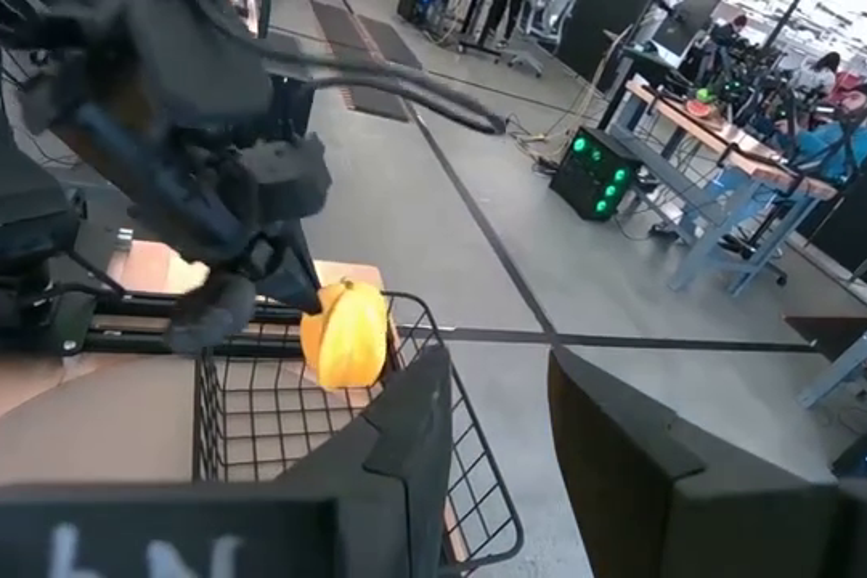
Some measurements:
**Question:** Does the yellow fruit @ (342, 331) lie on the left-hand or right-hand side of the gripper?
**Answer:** Left.

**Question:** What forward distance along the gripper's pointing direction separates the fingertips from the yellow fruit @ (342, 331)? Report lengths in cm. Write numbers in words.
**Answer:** Twenty-nine centimetres.

